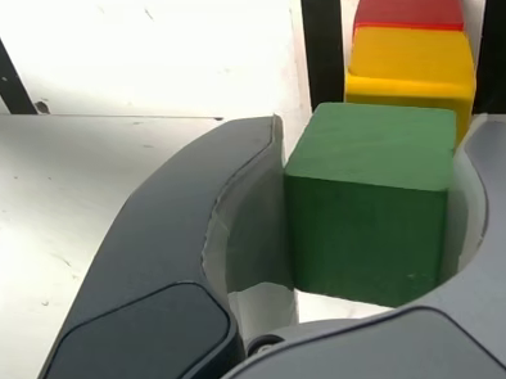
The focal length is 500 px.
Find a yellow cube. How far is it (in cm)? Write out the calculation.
Location: (411, 72)
Edges: (349, 66), (474, 89)
Size in the image = √((474 − 349)² + (89 − 66)²) = 127 px
Physical size ≈ 3.9 cm
Distance = focal length × physical size ÷ size in the image = 500 × 3.9 ÷ 127 = 15.4 cm
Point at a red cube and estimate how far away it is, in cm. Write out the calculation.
Location: (407, 7)
Edges: (356, 10), (462, 9)
Size in the image = √((462 − 356)² + (10 − 9)²) = 106 px
Physical size ≈ 4.1 cm
Distance = focal length × physical size ÷ size in the image = 500 × 4.1 ÷ 106 = 19.3 cm
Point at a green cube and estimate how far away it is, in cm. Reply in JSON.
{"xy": [373, 199], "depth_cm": 11.3}
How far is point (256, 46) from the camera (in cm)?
24.5
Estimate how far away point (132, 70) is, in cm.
26.8
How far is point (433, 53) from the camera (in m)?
0.165
